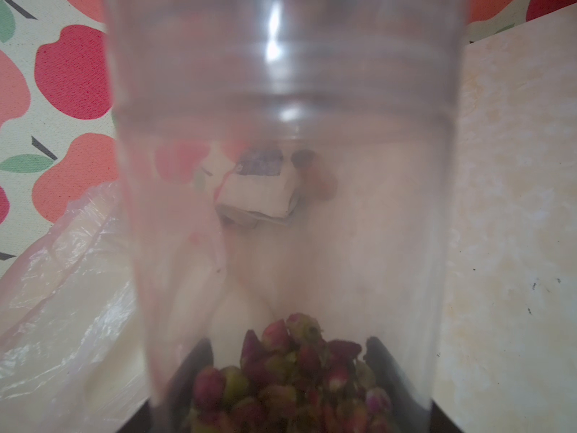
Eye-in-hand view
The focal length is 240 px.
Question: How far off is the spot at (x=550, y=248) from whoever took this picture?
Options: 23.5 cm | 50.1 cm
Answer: 23.5 cm

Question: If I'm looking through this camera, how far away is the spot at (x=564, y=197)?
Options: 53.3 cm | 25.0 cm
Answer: 25.0 cm

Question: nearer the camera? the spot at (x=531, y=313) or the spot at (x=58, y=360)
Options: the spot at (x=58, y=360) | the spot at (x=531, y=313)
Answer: the spot at (x=58, y=360)

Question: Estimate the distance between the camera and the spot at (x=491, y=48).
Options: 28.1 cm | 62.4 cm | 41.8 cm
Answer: 41.8 cm

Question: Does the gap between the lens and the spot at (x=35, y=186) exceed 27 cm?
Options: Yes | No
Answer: Yes

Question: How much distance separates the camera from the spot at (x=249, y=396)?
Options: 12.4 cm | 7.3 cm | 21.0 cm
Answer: 7.3 cm

